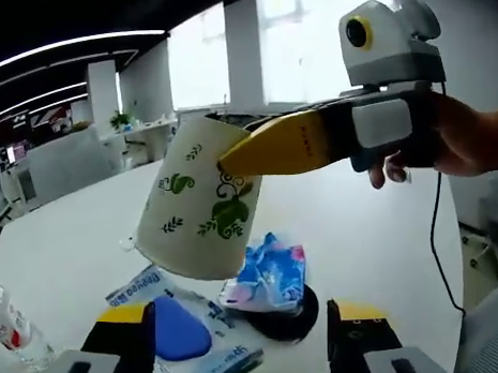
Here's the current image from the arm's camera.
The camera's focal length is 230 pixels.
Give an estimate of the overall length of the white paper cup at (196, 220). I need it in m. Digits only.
0.078

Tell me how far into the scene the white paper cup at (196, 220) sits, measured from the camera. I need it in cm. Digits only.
11.0

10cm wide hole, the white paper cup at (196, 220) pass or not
yes

